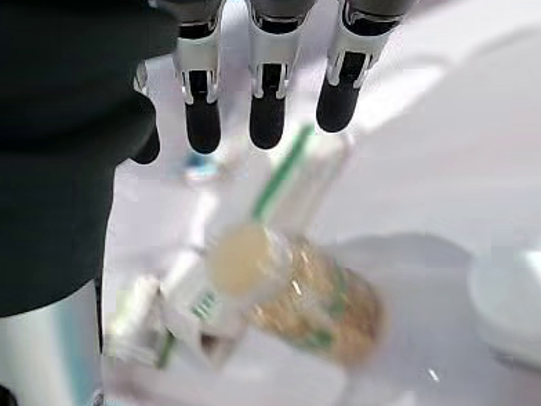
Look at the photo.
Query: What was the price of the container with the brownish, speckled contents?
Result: The photo cannot show that.
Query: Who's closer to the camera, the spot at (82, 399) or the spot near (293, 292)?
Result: The spot at (82, 399) is the nearer one.
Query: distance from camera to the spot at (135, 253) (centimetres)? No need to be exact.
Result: Around 35 cm.
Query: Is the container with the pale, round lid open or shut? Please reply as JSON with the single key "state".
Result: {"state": "shut"}
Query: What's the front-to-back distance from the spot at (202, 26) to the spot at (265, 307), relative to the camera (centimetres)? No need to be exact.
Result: Around 7 cm, I think.
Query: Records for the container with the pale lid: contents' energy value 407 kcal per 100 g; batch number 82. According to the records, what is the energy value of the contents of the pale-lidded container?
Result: The recorded energy value of the contents is 407 kcal per 100 g.
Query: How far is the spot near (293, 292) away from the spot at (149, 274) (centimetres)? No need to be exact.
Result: Roughly 20 cm in a straight line.
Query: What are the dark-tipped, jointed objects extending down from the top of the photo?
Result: Robotic fingers
